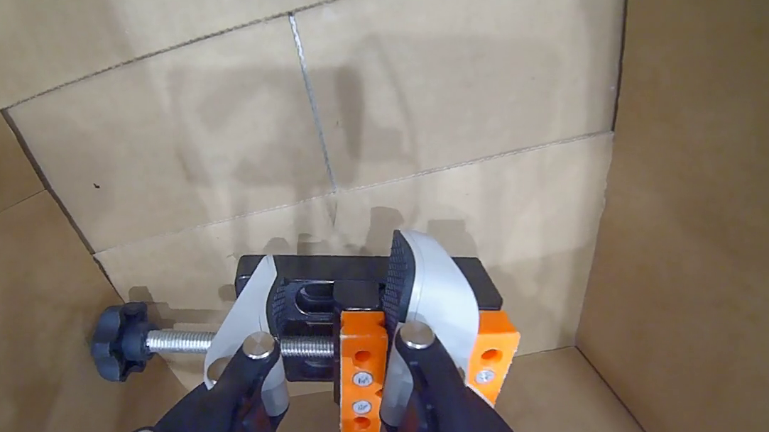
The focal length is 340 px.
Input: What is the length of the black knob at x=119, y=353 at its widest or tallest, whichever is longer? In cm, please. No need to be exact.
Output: 3 cm
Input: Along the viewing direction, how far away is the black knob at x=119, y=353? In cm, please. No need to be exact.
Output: 15 cm
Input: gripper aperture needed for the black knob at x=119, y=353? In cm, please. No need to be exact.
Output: 2 cm
